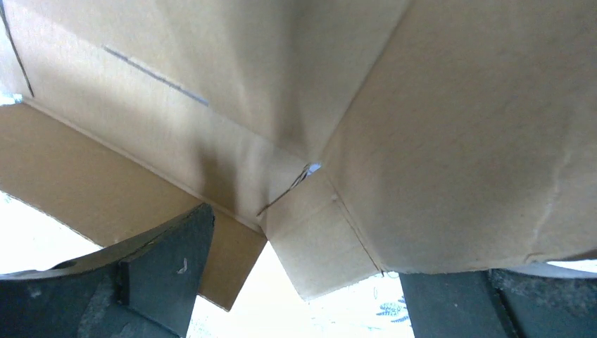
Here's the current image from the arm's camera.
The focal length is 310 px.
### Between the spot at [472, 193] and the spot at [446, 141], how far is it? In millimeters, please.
15 mm

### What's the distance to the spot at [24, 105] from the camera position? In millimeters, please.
157 mm

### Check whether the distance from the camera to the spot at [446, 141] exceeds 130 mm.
no

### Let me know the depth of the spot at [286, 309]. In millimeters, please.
196 mm

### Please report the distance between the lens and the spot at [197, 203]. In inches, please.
6.2 in

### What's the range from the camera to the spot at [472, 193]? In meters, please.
0.076 m

